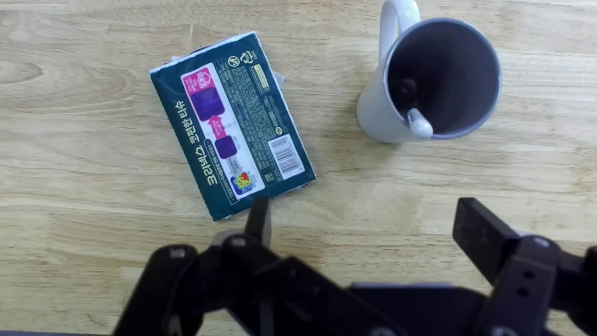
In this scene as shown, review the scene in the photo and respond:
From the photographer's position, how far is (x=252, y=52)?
336 millimetres

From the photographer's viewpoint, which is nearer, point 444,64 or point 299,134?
point 444,64

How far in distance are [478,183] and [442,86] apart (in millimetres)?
129

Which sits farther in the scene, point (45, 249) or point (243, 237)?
point (45, 249)

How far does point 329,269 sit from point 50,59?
0.361 meters

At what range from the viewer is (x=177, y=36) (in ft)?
1.171

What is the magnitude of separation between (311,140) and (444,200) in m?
0.158

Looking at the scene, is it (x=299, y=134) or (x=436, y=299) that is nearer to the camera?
(x=436, y=299)

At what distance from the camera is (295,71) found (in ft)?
1.188

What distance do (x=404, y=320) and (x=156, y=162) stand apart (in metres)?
0.327

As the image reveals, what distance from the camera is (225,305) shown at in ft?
0.383

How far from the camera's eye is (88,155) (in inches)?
13.93

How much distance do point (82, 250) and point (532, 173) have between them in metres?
0.486

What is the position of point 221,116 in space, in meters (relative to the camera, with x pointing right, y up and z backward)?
(-0.075, 0.051, -0.327)

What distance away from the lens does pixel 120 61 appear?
355 millimetres

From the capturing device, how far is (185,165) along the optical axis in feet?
1.175

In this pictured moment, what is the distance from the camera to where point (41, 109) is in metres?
0.351

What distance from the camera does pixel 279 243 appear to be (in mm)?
363

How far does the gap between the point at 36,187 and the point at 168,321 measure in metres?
0.362

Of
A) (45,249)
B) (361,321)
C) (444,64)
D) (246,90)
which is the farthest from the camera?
(45,249)

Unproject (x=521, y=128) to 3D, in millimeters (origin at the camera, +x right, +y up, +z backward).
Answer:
(241, 45, -373)

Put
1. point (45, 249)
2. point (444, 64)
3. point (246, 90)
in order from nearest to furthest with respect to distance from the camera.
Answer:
point (444, 64) → point (246, 90) → point (45, 249)

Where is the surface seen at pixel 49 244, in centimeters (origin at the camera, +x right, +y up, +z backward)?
(-25.8, -7.7, -35.3)
